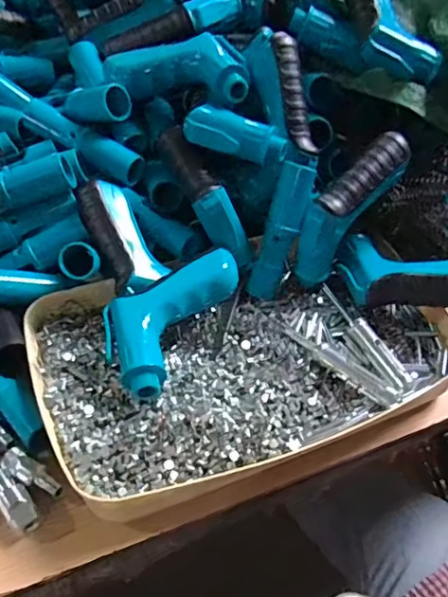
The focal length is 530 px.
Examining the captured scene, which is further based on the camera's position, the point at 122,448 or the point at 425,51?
the point at 425,51

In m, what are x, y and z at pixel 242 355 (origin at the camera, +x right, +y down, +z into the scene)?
(0.016, 0.050, 0.439)

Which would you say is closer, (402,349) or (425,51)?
(402,349)

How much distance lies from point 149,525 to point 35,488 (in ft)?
0.29

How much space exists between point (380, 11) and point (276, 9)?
0.12 m

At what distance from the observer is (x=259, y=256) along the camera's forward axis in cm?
49.5

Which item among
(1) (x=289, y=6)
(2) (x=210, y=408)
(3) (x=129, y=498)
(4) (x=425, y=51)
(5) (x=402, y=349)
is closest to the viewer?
(3) (x=129, y=498)

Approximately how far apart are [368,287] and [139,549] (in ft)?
0.91

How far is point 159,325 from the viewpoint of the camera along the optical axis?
16.17 inches

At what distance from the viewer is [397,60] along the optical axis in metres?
0.49

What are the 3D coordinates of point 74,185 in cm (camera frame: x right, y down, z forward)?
(-12.8, -9.4, 48.5)

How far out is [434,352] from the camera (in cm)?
43.9

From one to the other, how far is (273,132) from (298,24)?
0.462 ft

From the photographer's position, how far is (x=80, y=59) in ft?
1.89

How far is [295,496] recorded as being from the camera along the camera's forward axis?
65.2 centimetres

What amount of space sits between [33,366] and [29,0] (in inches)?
17.42

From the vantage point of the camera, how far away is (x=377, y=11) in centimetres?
50.4

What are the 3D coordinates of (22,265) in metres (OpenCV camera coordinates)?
(-0.175, -0.025, 0.485)

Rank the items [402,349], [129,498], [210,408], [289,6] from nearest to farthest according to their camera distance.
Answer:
[129,498] < [210,408] < [402,349] < [289,6]

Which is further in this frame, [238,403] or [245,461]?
[238,403]

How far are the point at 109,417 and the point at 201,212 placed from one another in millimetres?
186

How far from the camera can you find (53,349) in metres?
0.45

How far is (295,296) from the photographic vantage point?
504 millimetres
